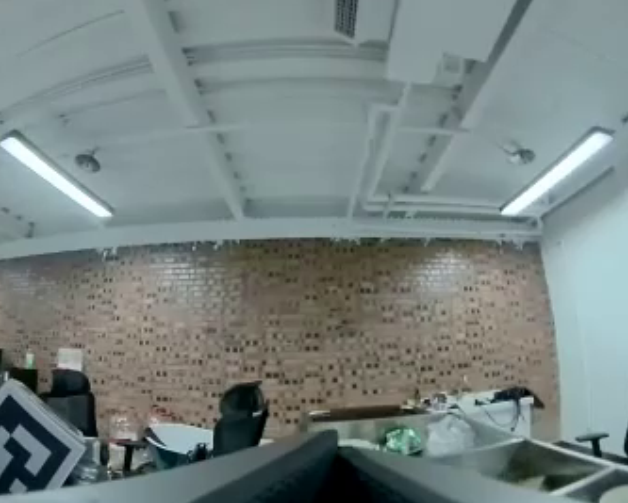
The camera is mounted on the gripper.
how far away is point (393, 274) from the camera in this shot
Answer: That's 8.9 feet.
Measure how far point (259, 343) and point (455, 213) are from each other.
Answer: About 7.9 feet.
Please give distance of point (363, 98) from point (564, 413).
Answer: Approximately 11.6 feet.
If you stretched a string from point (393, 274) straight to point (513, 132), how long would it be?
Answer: Approximately 5.4 feet.
